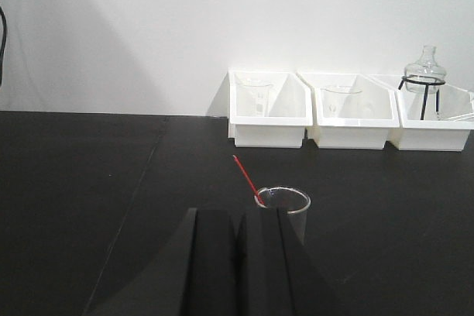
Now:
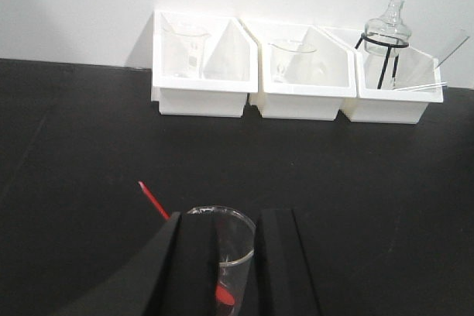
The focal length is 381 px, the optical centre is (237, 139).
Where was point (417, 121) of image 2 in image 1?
[461, 149]
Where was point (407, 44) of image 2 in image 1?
[443, 82]
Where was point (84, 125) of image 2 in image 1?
[181, 155]
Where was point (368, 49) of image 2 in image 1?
[409, 89]
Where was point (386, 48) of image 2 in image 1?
[424, 86]
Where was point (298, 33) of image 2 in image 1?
[347, 81]
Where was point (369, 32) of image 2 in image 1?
[408, 74]
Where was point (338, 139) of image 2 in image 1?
[386, 162]
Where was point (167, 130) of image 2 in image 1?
[242, 157]
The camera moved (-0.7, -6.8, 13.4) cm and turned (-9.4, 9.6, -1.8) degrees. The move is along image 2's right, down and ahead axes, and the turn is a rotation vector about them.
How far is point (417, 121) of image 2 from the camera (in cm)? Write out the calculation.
In image 1: (461, 149)
Lens distortion: small
Corrected for the turn = (461, 149) rotated by (9.4, -9.6, 1.8) degrees = (384, 93)
Shift in x = 384 - 417 = -33 px
Pixels from centre = 384 - 237 = 147 px
Depth = (focal length · move right - pixels from centre · move ahead) / shift = (381 · (-0.7) - 147 · 13.4) / (-33) = (-266.7 - 1969.8) / (-33) = -2236.5 / (-33) = 67.8 cm
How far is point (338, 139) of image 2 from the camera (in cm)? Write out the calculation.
In image 1: (386, 162)
Lens distortion: small
Corrected for the turn = (386, 162) rotated by (9.4, -9.6, 1.8) degrees = (317, 103)
Shift in y = 103 - 139 = -36 px
Pixels from centre = 103 - 139 = -36 px
Depth = (focal length · move down - pixels from centre · move ahead) / shift = (381 · (-6.8) - (-36) · 13.4) / (-36) = (-2590.8 - (-482.4)) / (-36) = -2108.4 / (-36) = 58.6 cm
